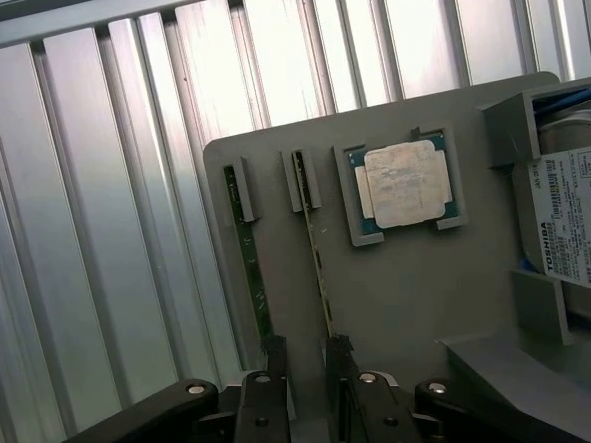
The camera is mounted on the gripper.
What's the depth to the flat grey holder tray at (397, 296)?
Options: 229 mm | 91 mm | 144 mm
229 mm
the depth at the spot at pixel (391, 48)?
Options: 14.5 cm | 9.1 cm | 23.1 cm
23.1 cm
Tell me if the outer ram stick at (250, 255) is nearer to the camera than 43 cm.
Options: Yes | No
Yes
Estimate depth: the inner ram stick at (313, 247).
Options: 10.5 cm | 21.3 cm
21.3 cm
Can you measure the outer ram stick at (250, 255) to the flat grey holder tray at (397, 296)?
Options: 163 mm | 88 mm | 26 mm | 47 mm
88 mm
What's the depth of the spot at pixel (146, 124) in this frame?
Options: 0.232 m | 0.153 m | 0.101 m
0.232 m
